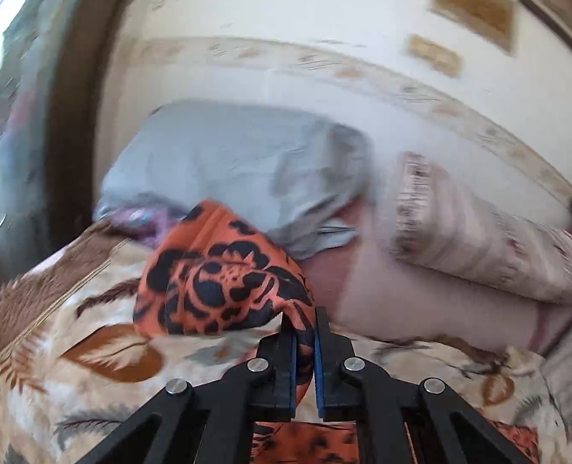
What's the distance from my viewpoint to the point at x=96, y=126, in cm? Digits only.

69.5

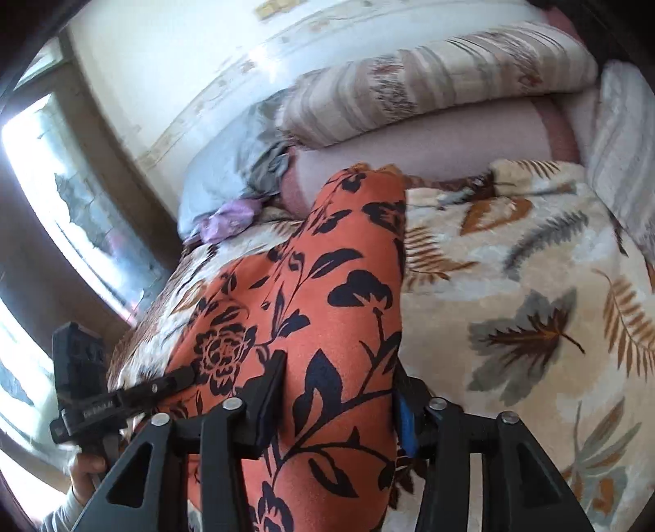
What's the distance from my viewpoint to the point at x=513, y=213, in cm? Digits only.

35.1

